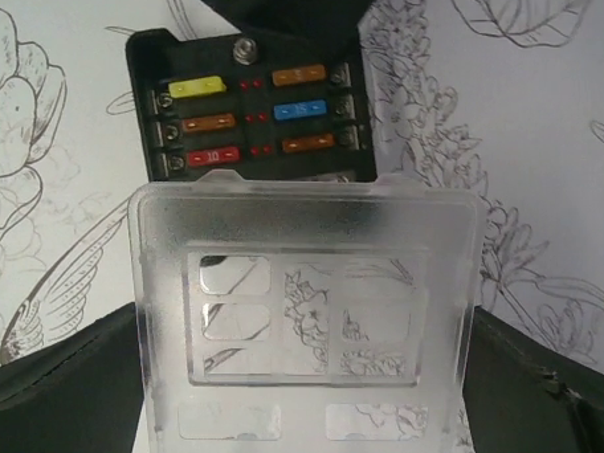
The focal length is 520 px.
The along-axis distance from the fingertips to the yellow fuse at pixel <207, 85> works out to 3.3 inches.
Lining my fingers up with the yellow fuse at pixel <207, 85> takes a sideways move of 1.2 inches left.
